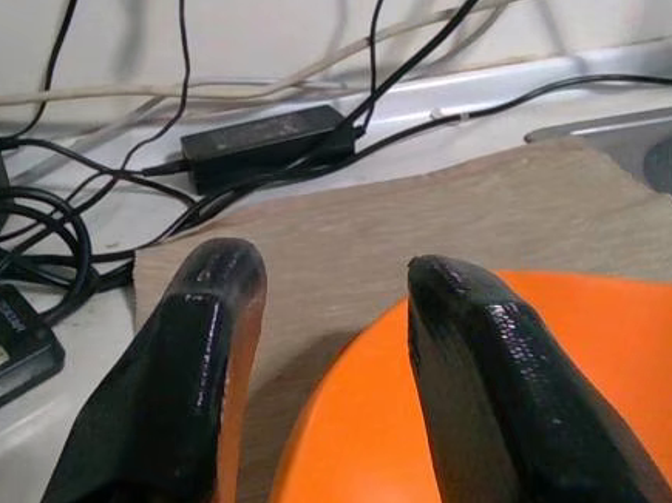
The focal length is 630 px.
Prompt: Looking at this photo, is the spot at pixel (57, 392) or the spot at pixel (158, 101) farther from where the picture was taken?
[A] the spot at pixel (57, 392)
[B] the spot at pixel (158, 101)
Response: B

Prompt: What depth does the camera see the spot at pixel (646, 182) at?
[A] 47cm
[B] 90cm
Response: A

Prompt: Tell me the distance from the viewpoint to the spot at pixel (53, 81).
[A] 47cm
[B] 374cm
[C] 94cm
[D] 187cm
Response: A

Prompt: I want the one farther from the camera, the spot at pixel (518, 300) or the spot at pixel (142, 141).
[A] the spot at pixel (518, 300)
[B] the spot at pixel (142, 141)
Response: B

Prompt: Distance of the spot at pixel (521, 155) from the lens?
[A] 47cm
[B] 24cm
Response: A

